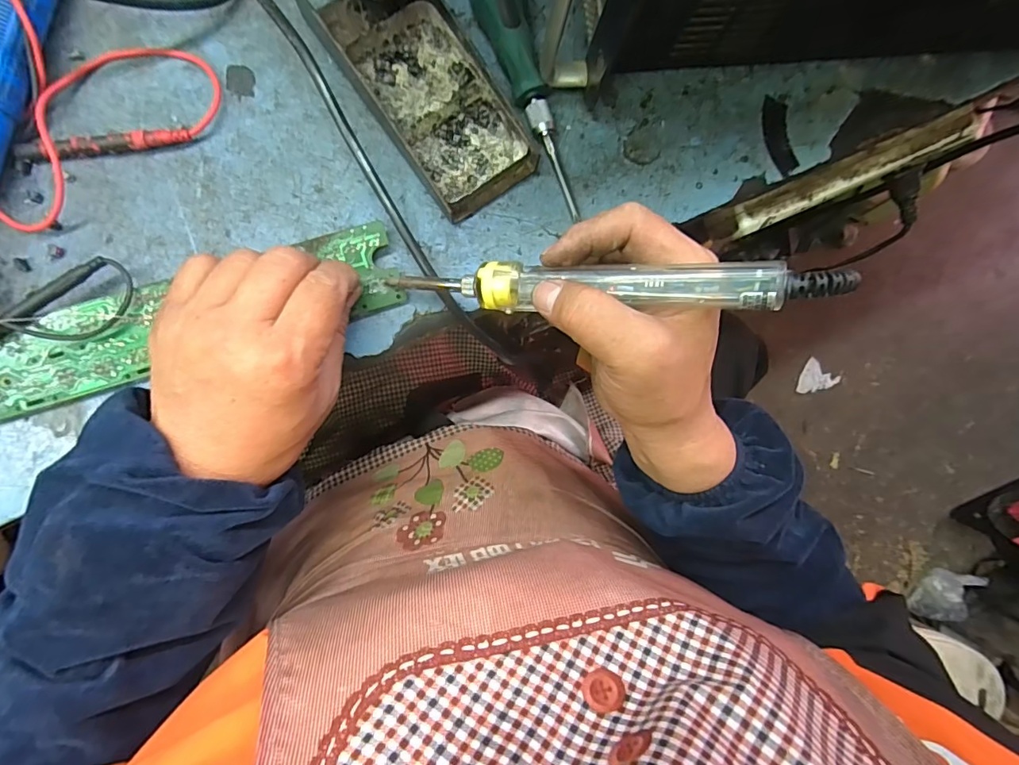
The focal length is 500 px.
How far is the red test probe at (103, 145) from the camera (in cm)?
29.9
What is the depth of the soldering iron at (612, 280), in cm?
24.9
